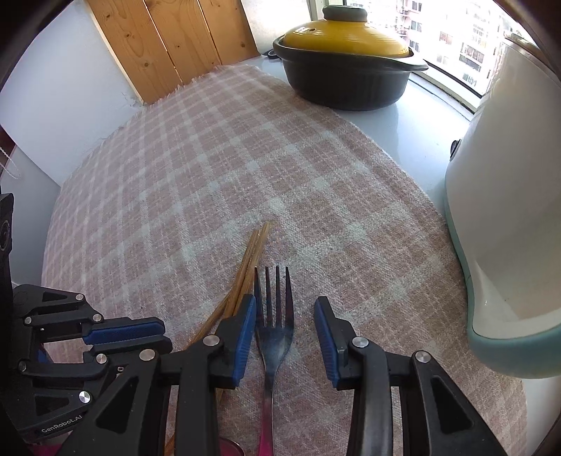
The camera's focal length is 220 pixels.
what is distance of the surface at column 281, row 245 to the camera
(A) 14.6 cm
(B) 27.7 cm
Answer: A
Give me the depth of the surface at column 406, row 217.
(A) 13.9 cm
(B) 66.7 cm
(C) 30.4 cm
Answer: A
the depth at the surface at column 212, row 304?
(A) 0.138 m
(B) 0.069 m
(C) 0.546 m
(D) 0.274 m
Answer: A
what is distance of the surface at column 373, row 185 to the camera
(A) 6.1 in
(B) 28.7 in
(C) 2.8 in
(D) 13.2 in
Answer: A
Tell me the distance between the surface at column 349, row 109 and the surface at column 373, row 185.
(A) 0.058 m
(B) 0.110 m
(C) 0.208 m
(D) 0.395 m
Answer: B
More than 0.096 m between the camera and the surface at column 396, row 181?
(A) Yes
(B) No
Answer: A
